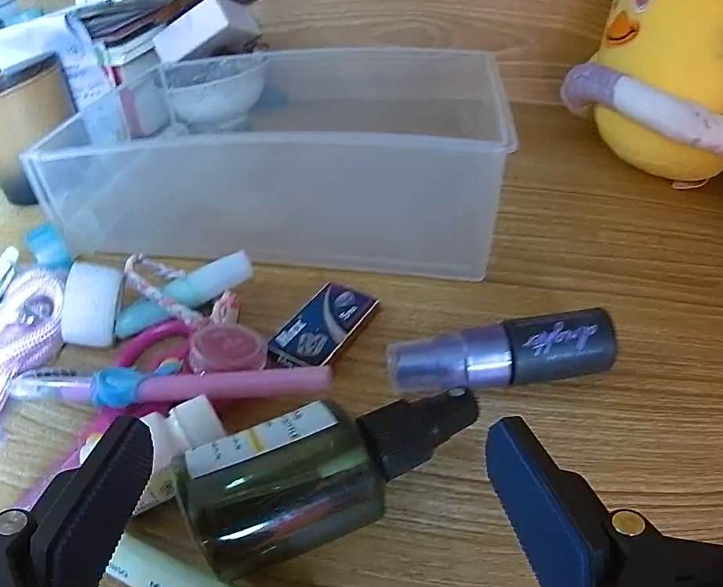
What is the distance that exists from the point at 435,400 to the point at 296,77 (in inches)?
10.54

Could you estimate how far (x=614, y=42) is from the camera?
0.263 m

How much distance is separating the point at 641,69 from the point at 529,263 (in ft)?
0.489

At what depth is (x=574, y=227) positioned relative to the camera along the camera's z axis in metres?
0.259

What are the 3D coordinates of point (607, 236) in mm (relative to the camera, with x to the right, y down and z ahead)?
(143, -33, 252)

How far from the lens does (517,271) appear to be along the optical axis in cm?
23.4

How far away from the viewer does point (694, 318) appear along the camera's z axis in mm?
199

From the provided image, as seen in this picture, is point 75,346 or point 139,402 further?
point 75,346

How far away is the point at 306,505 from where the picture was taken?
116 millimetres

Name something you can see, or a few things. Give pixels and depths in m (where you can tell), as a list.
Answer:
- yellow chick plush (678, 85): 0.221 m
- clear plastic bin (295, 171)
- purple spray vial (506, 350): 0.167 m
- dark green spray bottle (295, 483): 0.117 m

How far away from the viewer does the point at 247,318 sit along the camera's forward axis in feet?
0.721

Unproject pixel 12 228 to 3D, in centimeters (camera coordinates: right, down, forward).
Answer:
(-27.9, -5.4, 31.2)

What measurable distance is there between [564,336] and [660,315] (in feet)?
0.266

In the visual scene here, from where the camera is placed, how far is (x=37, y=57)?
297 millimetres

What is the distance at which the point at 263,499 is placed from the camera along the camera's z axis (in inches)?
4.46

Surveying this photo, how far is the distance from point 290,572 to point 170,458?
52 millimetres

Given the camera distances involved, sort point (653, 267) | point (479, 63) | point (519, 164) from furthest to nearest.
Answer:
1. point (519, 164)
2. point (479, 63)
3. point (653, 267)

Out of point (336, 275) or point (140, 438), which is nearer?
point (140, 438)
